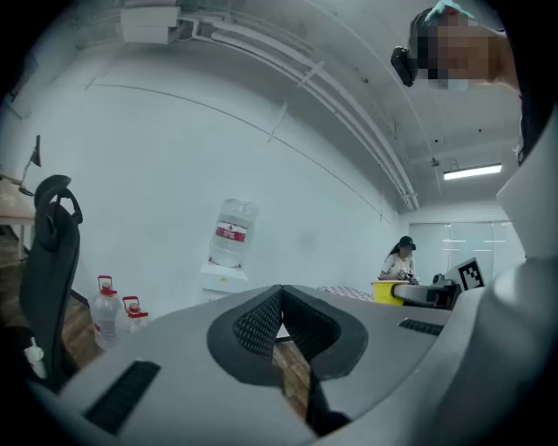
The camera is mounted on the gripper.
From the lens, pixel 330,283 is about 146.9cm away.
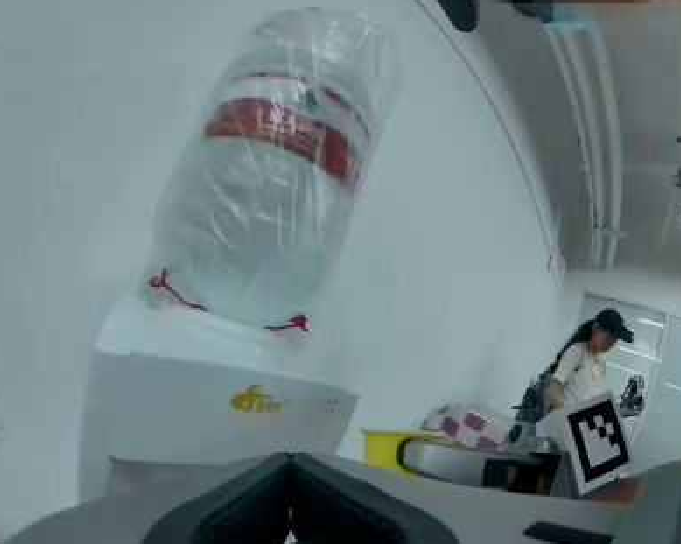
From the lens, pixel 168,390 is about 15.9cm away.
